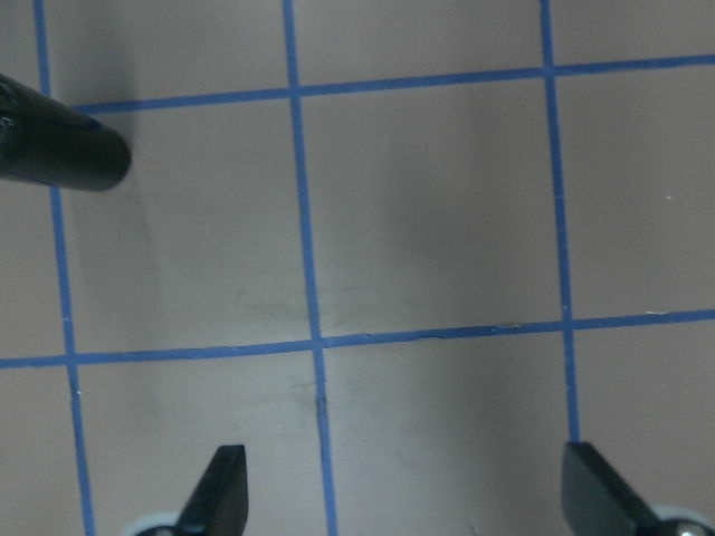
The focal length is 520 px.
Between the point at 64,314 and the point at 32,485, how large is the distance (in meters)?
0.175

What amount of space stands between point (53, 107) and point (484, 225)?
374 mm

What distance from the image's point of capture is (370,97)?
49.0 cm

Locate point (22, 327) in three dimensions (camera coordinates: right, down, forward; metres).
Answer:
(-0.333, 0.059, 0.505)

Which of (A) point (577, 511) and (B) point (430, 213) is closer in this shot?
(A) point (577, 511)

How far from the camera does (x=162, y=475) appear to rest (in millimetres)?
509

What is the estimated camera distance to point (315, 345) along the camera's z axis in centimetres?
50.0

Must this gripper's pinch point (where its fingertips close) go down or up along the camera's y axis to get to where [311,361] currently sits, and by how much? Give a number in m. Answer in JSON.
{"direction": "down", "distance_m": 0.033}

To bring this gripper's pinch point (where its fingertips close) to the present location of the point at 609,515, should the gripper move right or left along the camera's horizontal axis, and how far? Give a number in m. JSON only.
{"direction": "right", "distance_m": 0.044}

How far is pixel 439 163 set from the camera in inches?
19.33

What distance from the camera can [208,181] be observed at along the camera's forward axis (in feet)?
1.628

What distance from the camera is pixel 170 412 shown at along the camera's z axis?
1.660 feet

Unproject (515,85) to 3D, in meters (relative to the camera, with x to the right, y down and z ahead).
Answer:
(0.144, -0.171, 0.487)

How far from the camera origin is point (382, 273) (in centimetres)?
49.6

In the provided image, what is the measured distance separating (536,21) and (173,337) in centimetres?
45.9

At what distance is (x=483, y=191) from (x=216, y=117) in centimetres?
26.4

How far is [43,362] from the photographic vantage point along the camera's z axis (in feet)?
1.661

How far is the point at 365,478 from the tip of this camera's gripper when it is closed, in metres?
0.375

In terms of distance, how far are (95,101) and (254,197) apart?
17.9 centimetres

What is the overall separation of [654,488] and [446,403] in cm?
21.9

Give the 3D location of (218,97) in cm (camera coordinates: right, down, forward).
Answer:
(-13.7, -16.2, 49.3)

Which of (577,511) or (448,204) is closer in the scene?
(577,511)

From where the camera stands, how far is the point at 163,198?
0.498m

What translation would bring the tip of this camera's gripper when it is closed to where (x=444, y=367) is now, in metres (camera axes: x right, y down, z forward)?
(0.067, 0.039, 0.338)

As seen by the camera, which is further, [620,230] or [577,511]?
[620,230]
